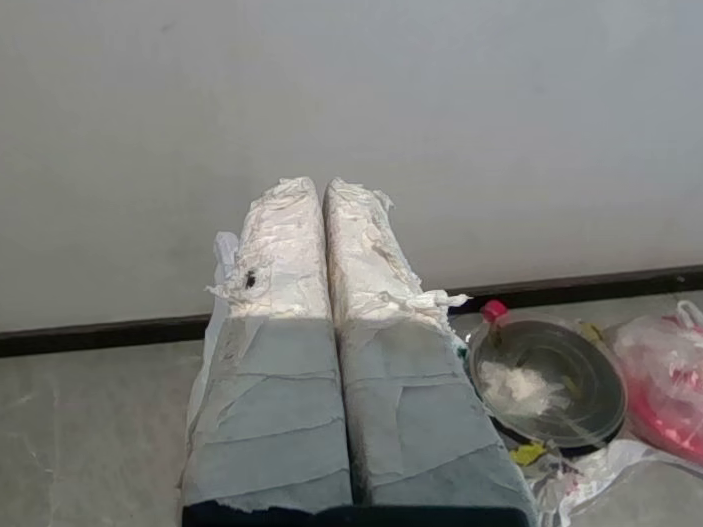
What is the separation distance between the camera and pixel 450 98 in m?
0.664

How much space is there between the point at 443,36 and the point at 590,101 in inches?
7.52

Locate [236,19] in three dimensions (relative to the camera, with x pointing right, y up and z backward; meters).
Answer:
(-0.102, 0.214, -0.552)

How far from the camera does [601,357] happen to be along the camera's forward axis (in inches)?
31.88

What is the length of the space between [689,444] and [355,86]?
0.546 metres

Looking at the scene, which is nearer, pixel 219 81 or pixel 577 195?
pixel 219 81

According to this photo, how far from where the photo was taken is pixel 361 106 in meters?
0.650

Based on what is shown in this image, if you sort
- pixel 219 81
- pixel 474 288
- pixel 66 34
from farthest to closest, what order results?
pixel 474 288 > pixel 219 81 > pixel 66 34

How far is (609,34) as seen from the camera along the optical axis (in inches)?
25.16

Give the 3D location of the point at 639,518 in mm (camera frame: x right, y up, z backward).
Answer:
(314, -282, -774)

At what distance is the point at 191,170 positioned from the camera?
0.676m

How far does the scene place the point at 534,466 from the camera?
71.0cm

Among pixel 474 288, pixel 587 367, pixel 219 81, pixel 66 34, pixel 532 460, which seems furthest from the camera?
pixel 474 288

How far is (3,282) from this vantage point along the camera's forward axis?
2.506 feet

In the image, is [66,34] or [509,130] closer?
[66,34]

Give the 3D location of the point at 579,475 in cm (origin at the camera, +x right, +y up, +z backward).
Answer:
(25.6, -24.2, -78.9)

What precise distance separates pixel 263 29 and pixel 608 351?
0.555 m

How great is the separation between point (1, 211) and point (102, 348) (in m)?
0.280

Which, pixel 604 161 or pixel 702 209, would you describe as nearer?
pixel 604 161

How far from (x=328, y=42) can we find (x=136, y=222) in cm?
30.6

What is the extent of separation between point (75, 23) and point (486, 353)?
1.907 ft

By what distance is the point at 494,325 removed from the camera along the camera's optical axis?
0.832m

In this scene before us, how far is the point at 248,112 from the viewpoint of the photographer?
631 mm
